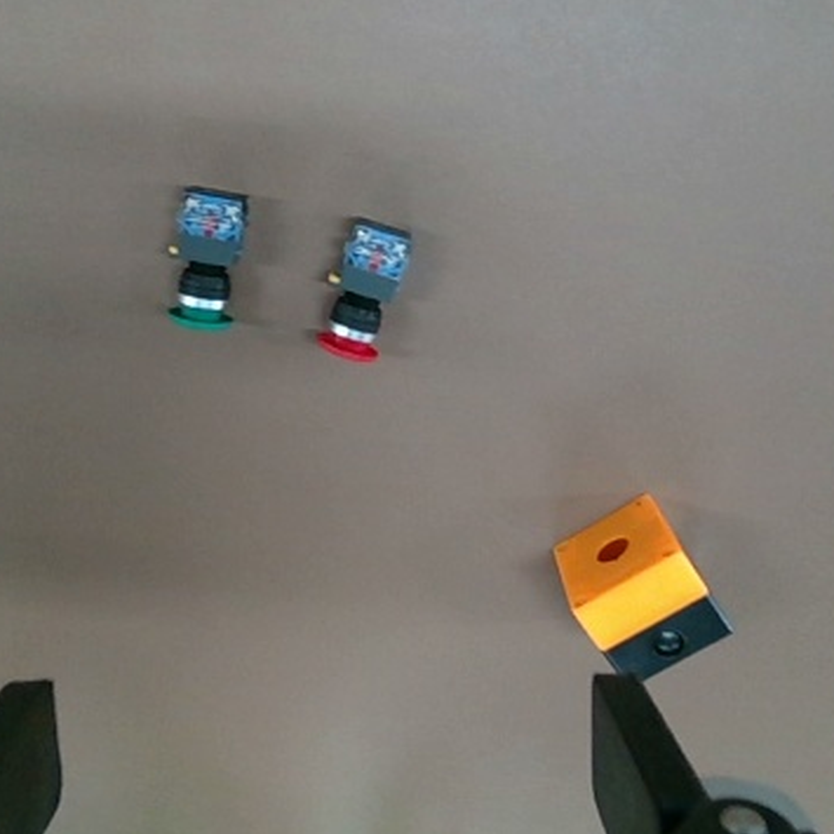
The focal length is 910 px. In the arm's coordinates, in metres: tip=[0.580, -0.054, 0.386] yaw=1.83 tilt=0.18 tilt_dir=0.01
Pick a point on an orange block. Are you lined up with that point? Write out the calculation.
Orange block: pixel (628, 574)
Spot straight below the gripper: (388, 280)
Offset right in the image ≈ 0.135 m
Offset up in the image ≈ -0.163 m
Image right, in the arm's axes = (cos(yaw), sin(yaw)) = (cos(1.83), sin(1.83)) = (-0.256, 0.967)
Image up, in the arm's axes = (-sin(yaw), cos(yaw)) = (-0.967, -0.256)
Move = offset right × image right + offset up × image up = 0.135 × (-0.256, 0.967) + (-0.163) × (-0.967, -0.256) = (0.123, 0.172) m
Goal = tip + move = (0.580, -0.054) + (0.123, 0.172) = (0.703, 0.118) m
Length of the move = √(0.123² + 0.172²) = 0.211 m
Lined up (within 0.02 m)? 0.211 ≥ 0.02, so no
